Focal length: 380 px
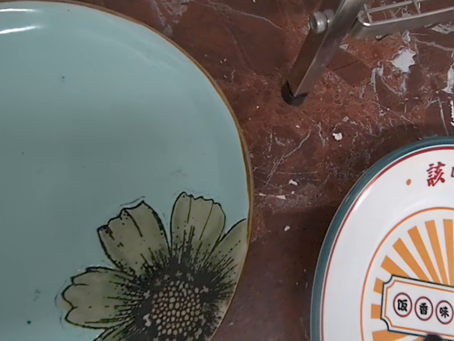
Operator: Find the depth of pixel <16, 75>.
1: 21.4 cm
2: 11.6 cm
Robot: 1: 21.4 cm
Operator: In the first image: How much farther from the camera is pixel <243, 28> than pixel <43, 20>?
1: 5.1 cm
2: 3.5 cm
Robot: 2: 3.5 cm
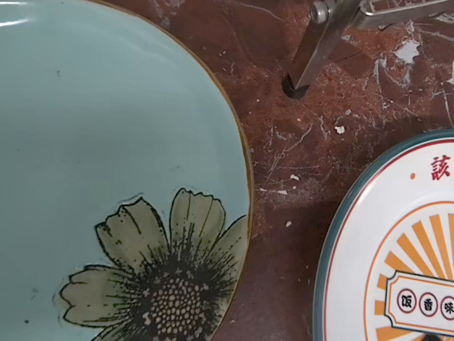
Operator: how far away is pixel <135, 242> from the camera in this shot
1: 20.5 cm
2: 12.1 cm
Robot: 1: 20.5 cm
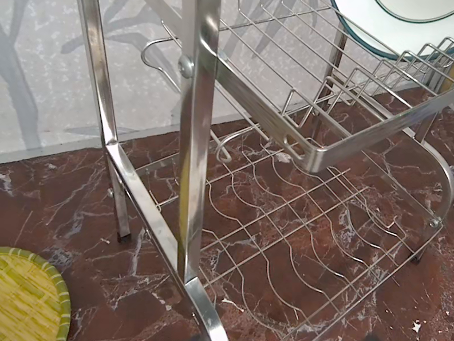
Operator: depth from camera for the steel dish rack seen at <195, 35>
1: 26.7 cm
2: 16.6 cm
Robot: 2: 16.6 cm
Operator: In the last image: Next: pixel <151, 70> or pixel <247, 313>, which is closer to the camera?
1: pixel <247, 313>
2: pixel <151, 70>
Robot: 1: pixel <247, 313>
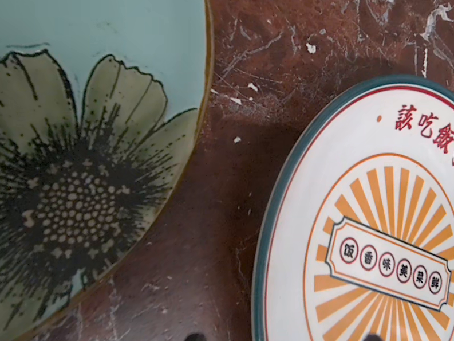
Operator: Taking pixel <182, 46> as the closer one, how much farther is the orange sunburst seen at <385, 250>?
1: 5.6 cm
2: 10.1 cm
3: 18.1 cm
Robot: 1: 5.6 cm
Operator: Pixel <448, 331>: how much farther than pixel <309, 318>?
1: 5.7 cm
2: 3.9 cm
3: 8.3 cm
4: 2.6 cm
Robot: 2: 3.9 cm
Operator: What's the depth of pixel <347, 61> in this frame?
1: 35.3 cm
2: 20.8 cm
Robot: 2: 20.8 cm
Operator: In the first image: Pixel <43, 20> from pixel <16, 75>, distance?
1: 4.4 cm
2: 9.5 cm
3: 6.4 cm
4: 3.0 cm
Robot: 4: 3.0 cm
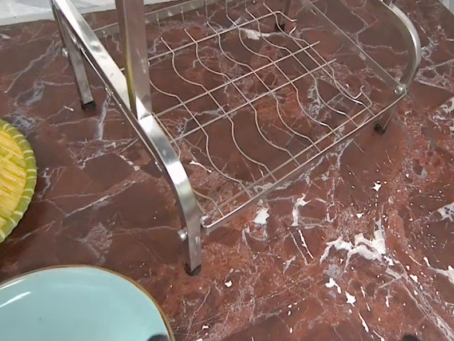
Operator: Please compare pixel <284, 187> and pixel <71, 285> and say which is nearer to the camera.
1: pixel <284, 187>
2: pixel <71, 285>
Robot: 2: pixel <71, 285>
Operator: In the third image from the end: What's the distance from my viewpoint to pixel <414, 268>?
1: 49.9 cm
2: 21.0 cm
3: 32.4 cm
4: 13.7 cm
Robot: 1: 49.9 cm
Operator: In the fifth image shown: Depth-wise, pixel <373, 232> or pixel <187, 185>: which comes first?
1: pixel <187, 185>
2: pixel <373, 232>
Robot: 1: pixel <187, 185>
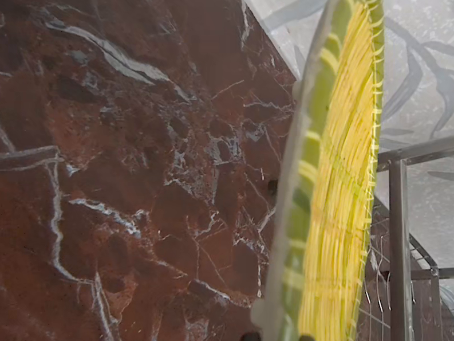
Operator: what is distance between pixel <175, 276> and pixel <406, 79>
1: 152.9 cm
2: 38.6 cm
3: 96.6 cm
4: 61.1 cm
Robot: 2: 38.6 cm
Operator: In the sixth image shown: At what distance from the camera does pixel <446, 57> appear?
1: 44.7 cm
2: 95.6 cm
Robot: 1: 44.7 cm
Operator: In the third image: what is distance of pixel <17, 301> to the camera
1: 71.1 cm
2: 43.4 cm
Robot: 2: 43.4 cm
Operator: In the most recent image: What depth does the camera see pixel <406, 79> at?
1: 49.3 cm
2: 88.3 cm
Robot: 1: 49.3 cm
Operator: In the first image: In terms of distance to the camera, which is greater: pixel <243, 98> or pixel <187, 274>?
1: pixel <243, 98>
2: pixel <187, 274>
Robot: 1: pixel <243, 98>
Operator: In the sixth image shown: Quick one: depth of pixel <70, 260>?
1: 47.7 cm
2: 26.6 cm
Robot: 2: 26.6 cm
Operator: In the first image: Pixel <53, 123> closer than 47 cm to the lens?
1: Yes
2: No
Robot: 1: Yes
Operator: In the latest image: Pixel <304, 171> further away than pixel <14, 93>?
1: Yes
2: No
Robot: 2: No
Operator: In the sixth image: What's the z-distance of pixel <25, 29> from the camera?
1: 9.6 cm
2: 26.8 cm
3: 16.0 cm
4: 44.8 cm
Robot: 2: 26.8 cm
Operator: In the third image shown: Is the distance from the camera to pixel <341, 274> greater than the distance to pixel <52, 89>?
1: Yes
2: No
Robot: 2: No
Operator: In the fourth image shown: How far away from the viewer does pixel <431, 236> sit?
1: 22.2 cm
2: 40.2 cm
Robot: 1: 22.2 cm
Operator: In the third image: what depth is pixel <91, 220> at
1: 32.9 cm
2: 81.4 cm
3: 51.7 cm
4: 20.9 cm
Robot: 3: 51.7 cm
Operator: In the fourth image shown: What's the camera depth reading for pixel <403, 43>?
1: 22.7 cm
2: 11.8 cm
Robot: 1: 22.7 cm
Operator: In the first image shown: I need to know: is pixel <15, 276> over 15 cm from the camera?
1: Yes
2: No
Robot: 1: Yes
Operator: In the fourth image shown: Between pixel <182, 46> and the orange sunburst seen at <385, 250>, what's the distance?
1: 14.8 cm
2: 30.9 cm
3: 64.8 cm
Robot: 1: 14.8 cm
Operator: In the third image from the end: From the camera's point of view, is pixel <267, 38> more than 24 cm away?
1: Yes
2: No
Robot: 2: No
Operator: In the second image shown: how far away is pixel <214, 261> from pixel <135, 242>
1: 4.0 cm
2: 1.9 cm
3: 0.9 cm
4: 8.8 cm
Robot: 1: 4.0 cm
